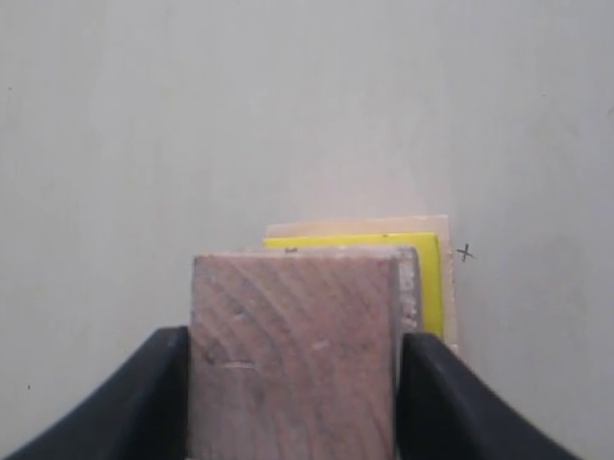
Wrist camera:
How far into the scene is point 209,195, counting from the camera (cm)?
36.4
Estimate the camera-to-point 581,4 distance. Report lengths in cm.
33.7
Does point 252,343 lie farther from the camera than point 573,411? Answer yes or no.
no
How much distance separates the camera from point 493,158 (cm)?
33.7
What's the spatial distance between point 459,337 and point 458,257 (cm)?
4.2
